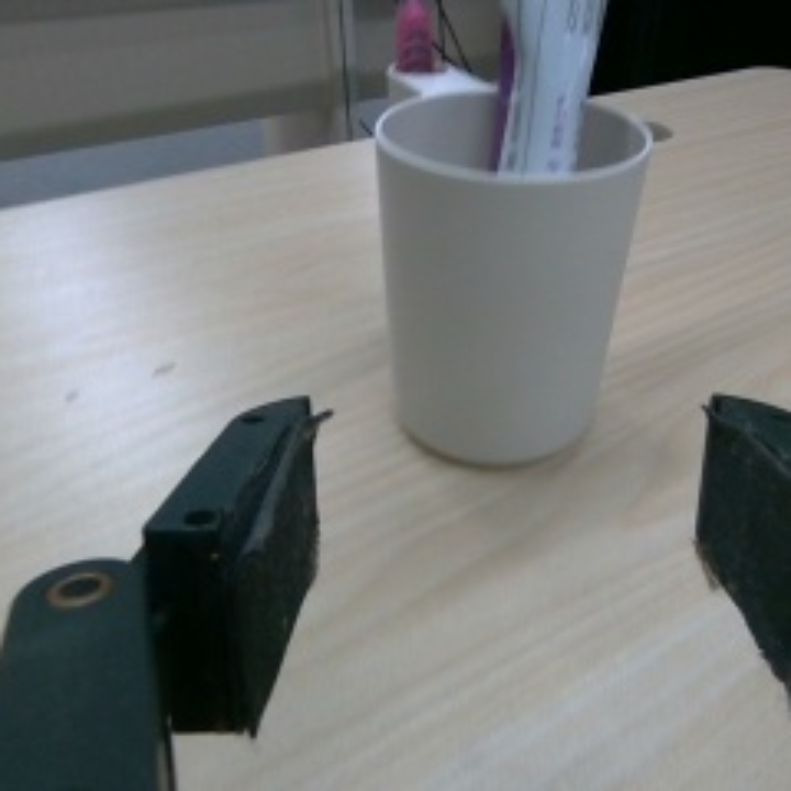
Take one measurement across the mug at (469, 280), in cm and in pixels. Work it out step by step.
Physical size ≈ 6.6 cm
Edges: (387, 280), (621, 280)
Size in the image = 621 - 387 = 234 px
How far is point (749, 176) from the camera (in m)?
0.436
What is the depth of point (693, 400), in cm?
25.1
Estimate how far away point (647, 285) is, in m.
0.320
